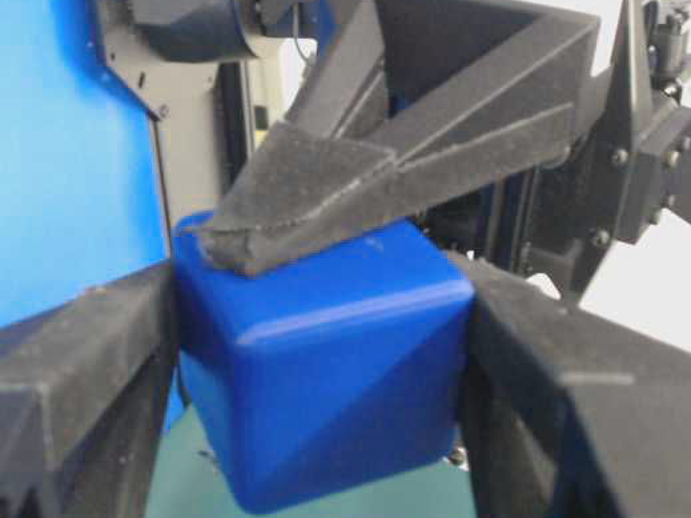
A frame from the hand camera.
(1) Need depth of pixel <518, 326> from the camera.
Solution: 118 mm
(2) Estimate the camera's range to pixel <477, 318>.
Solution: 136 mm
(3) What's farther from the viewpoint: pixel <577, 156> or pixel <205, 140>?
Solution: Pixel <205, 140>
(4) Estimate the real-world distance between pixel <518, 326> and pixel <155, 496>.
Solution: 569 mm
(5) Estimate the distance from the camera to pixel <305, 216>.
Solution: 136 mm
(6) What's the z-distance of pixel <155, 496> from the camera?
Solution: 637 mm
